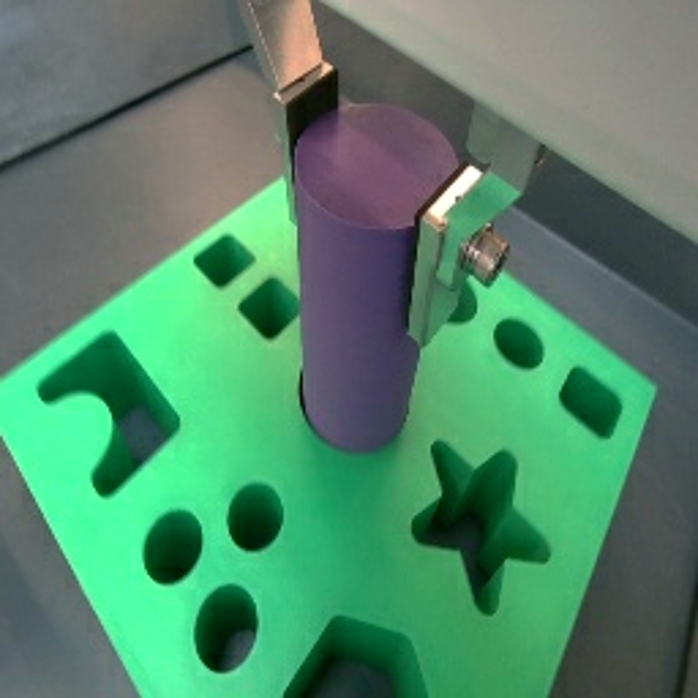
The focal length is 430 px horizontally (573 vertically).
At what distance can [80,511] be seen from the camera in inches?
6.41

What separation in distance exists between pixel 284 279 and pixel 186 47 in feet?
1.028

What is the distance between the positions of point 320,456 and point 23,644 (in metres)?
0.142

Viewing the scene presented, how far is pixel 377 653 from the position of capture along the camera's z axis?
171 mm

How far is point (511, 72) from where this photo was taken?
0.235 feet

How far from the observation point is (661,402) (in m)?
0.272

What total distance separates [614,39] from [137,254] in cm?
30.7

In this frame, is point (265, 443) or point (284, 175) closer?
point (284, 175)

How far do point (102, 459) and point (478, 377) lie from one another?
172 millimetres

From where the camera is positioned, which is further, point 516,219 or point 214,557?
point 516,219

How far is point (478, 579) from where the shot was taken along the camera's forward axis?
0.209 meters

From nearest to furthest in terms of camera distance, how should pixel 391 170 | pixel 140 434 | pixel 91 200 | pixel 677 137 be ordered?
1. pixel 677 137
2. pixel 391 170
3. pixel 140 434
4. pixel 91 200

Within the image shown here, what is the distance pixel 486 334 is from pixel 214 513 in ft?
0.488

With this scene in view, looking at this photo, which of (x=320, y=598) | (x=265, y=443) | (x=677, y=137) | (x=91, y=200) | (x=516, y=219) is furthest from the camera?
(x=516, y=219)

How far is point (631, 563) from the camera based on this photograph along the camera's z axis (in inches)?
8.60

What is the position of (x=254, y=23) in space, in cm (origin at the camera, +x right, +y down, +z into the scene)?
(-2.4, -6.9, 12.0)

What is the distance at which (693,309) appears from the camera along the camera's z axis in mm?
303

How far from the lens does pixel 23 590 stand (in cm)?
19.2

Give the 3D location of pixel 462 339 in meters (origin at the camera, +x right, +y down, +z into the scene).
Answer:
(0.063, -0.004, 0.220)

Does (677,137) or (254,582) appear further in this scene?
(254,582)

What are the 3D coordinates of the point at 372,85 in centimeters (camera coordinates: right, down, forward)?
(3.0, -19.4, 41.7)

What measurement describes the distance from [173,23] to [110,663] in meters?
0.432

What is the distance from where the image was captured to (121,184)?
1.128 feet
